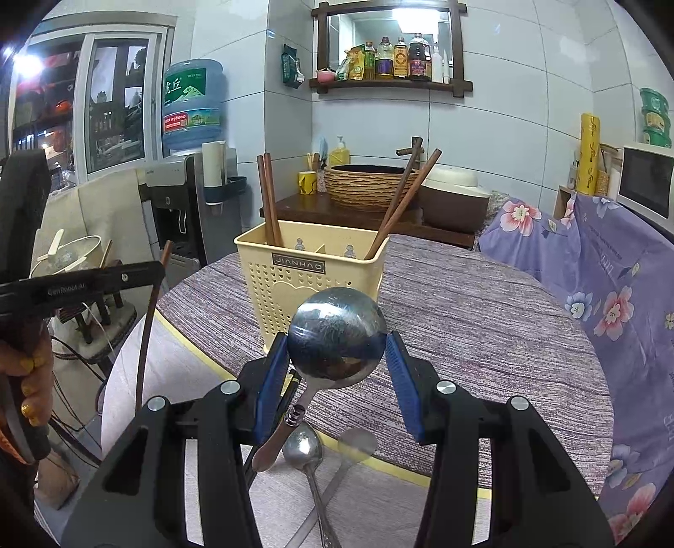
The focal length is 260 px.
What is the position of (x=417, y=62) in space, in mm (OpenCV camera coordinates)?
(330, -872, 777)

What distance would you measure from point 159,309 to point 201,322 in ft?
0.35

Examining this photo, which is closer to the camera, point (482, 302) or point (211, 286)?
point (482, 302)

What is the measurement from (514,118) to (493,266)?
0.87 metres

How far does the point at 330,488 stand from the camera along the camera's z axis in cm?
16.4

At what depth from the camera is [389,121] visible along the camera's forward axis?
3.459 ft

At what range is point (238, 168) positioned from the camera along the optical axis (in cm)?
99.9

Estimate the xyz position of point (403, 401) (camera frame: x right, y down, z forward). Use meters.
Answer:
(0.023, 0.046, 0.082)

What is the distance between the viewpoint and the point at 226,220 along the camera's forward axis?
3.344 feet

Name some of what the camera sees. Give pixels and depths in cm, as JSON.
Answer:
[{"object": "ladle", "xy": [337, 339], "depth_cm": 10.9}, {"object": "desk", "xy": [485, 321], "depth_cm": 35.7}]

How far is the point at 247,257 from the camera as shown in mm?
243

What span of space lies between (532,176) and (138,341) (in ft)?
4.79

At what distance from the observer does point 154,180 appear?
821mm

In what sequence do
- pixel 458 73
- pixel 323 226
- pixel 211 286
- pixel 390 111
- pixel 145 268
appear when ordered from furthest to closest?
pixel 390 111 → pixel 458 73 → pixel 211 286 → pixel 323 226 → pixel 145 268

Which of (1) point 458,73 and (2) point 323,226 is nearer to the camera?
(2) point 323,226

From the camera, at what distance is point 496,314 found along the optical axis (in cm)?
36.9

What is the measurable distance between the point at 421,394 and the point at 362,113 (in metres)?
1.29

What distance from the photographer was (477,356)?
0.29m
